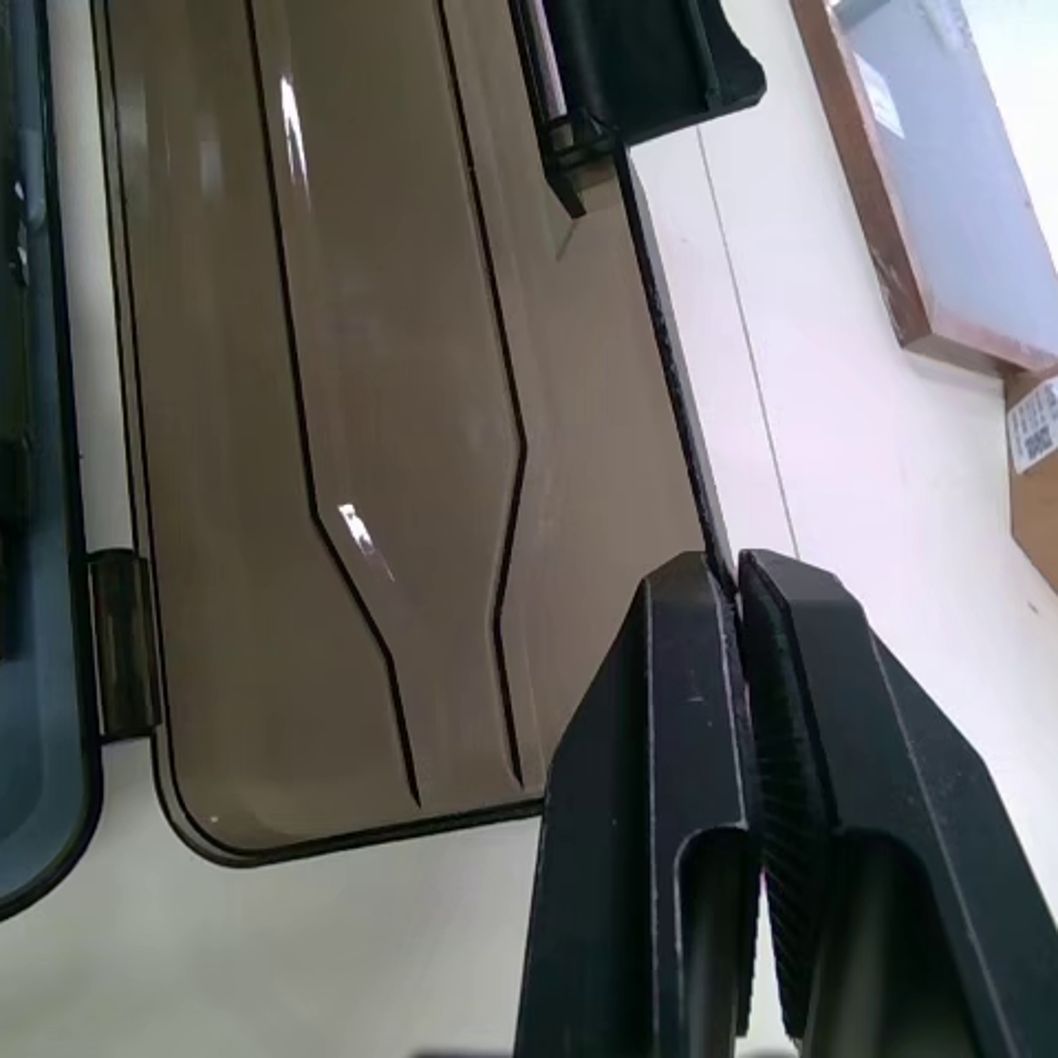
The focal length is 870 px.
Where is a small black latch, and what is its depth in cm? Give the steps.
Position in the image: (120, 596)
Edges: (117, 549), (131, 736)
Apparent span = sqrt((131 - 117)**2 + (736 - 549)**2) = 188 px
Physical span ~ 2.8 cm
Depth = focal length * physical span / apparent span = 870 * 2.8 / 188 = 13.0 cm
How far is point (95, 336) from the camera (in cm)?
13.5
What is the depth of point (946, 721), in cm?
6.8
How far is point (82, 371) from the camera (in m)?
0.132
